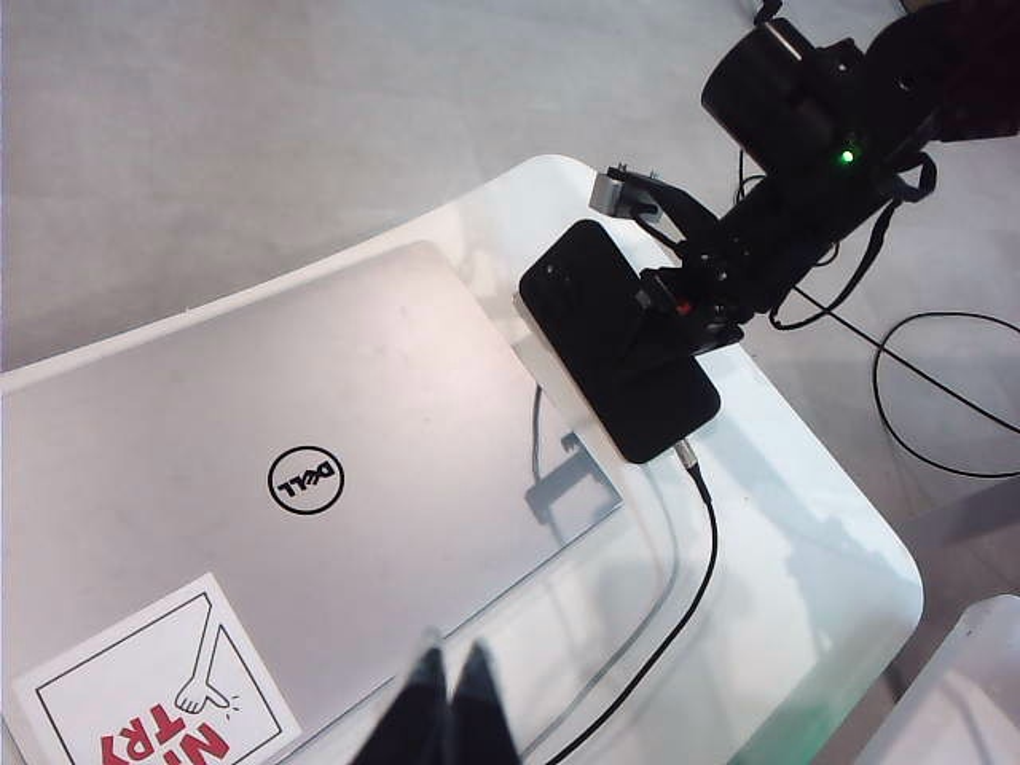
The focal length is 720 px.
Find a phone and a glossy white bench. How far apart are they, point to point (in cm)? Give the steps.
Phone: at (614, 338), depth: about 49.6 cm
Glossy white bench: at (797, 590), depth: about 50.1 cm
Gap in the image plane: about 21.5 cm
Depth gap = 50.1 - 49.6 = 0.5 cm
Distance = sqrt(gap in the image plane^2 + depth gap^2) = sqrt(21.5^2 + 0.5^2) = 21.5 cm
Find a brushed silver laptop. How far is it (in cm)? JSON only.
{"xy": [321, 478], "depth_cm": 40.5}
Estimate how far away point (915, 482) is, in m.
1.517
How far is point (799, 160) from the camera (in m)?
0.386
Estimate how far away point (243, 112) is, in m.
1.411
